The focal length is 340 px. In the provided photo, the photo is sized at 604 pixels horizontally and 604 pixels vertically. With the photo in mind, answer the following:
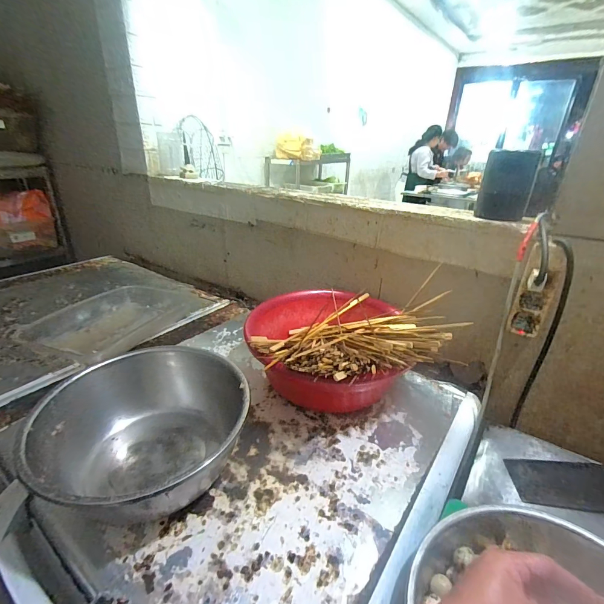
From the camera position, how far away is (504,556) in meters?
0.323

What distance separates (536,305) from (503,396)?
239 mm

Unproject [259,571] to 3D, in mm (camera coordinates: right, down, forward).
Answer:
(-53, 334, 407)

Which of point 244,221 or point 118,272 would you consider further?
point 118,272

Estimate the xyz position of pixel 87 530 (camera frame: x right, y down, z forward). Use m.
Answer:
(-0.291, 0.311, 0.448)

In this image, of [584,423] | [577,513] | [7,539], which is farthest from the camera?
[584,423]

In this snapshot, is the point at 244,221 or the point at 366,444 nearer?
the point at 366,444

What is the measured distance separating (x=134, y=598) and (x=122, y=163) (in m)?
1.436

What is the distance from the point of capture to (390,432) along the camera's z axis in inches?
24.68

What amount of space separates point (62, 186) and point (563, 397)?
85.48 inches

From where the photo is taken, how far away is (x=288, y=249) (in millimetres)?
1012

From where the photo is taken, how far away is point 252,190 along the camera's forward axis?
1010 mm

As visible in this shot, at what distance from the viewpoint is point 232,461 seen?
0.556 m

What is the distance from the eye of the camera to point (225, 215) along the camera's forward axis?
1.127 metres

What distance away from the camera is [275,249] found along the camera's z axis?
1045 millimetres

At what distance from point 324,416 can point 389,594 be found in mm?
302

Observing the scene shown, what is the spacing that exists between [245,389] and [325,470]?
0.187m

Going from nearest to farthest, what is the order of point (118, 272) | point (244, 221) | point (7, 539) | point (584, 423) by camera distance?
point (7, 539) → point (584, 423) → point (244, 221) → point (118, 272)

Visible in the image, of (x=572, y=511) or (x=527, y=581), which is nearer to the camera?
(x=527, y=581)

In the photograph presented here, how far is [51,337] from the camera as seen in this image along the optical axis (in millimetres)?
863

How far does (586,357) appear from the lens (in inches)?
25.66

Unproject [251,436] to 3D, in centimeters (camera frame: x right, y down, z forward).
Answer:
(-9.1, 24.4, 60.6)

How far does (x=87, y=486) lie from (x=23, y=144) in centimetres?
167.7
